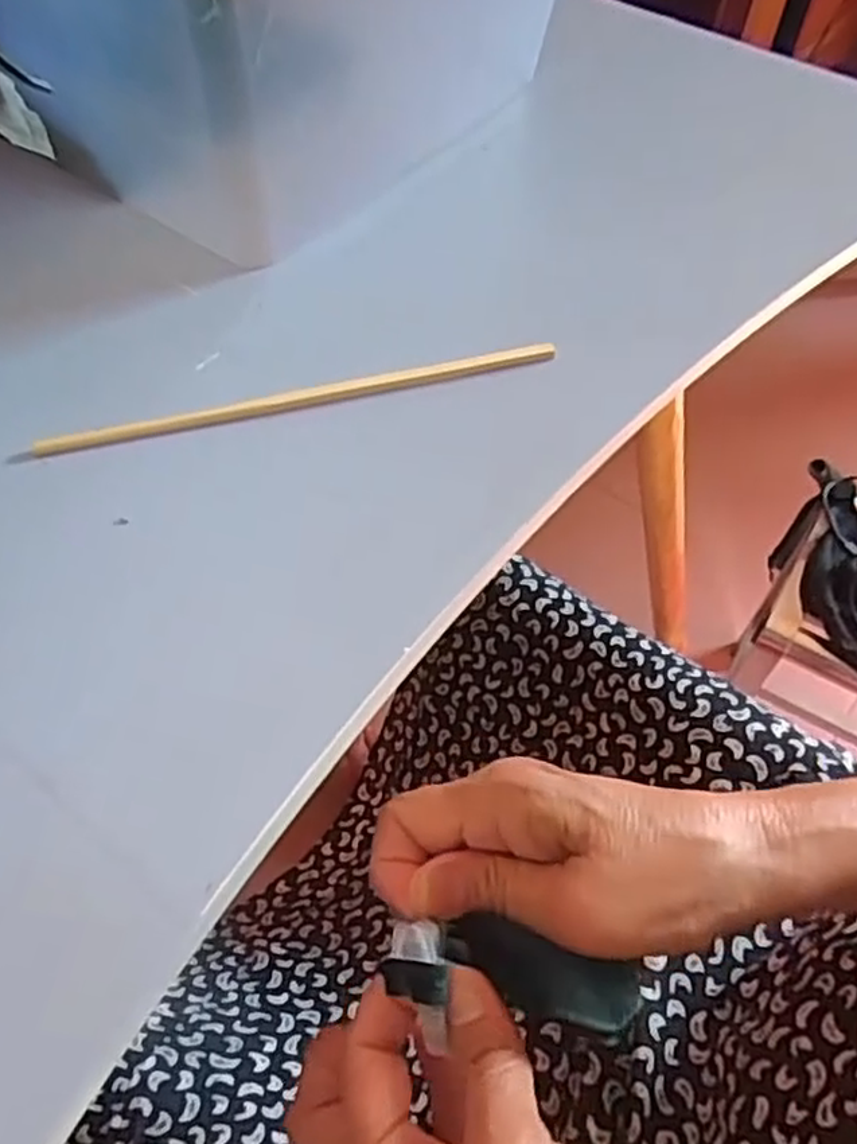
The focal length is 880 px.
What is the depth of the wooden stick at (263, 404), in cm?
38.0
